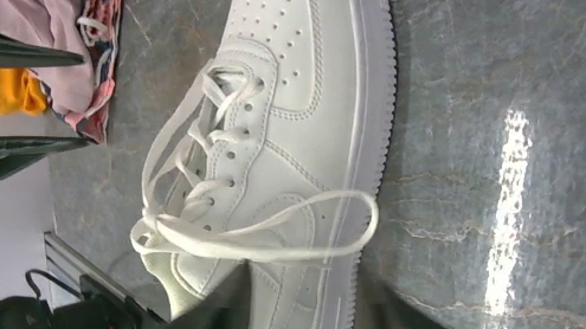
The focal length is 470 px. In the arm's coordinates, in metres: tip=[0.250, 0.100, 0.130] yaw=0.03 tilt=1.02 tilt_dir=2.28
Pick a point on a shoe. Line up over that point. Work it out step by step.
Shoe: at (274, 141)
Spot straight below the gripper: (476, 228)
Error right in the picture ≈ -0.079 m
Error up in the picture ≈ 0.043 m
Picture right, in the arm's axes = (cos(yaw), sin(yaw)) = (cos(0.03), sin(0.03)) = (1.000, 0.030)
Picture up, in the arm's axes = (-sin(yaw), cos(yaw)) = (-0.030, 1.000)
Move = error right * picture right + error up * picture up = -0.079 * (1.000, 0.030) + 0.043 * (-0.030, 1.000) = (-0.080, 0.041) m
Target = tip + move = (0.250, 0.100) + (-0.080, 0.041) = (0.170, 0.141) m
Distance to move = sqrt((-0.080)^2 + 0.041^2) = 0.090 m
Lined up to begin with (within 0.02 m)? 0.090 >= 0.02, so no
